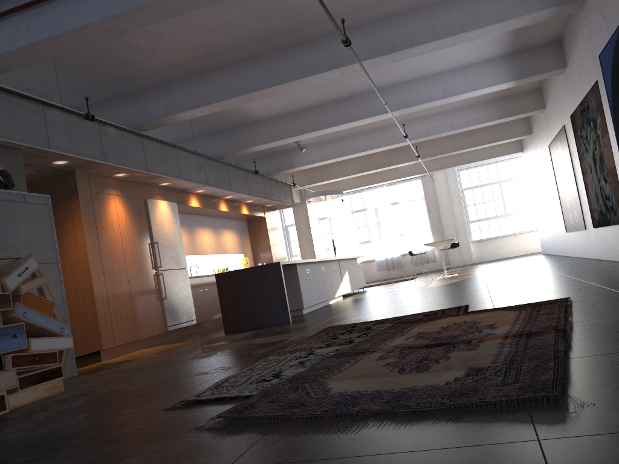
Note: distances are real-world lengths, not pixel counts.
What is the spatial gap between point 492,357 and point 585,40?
6.88m

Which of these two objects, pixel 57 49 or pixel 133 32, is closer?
pixel 57 49

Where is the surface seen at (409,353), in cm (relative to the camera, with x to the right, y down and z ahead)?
(50, 71, 347)

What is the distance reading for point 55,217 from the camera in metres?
7.64

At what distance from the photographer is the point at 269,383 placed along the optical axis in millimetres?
3368

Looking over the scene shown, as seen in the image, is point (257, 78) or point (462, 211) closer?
point (257, 78)

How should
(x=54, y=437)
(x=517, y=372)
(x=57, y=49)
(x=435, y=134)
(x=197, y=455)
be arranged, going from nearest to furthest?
(x=197, y=455)
(x=517, y=372)
(x=54, y=437)
(x=57, y=49)
(x=435, y=134)

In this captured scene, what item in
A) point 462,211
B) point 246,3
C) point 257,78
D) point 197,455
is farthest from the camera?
point 462,211

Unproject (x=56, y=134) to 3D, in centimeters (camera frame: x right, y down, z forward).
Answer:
(-343, -136, 665)

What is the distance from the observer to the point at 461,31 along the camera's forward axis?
281 inches

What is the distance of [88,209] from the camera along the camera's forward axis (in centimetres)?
768

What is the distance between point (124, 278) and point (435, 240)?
1501cm

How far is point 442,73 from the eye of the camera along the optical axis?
10.0m

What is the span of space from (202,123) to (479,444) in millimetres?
9711

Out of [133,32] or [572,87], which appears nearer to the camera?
[133,32]

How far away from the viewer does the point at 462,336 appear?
3.85m

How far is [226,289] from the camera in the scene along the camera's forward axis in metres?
8.61

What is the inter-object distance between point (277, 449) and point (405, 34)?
6.51 m

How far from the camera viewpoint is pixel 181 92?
26.9 ft

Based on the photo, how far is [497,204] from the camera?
21.0 metres

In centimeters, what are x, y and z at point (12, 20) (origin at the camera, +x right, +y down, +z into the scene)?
(-327, -229, 547)

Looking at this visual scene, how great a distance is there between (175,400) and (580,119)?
8.42 m

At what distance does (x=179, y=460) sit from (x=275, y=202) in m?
12.1
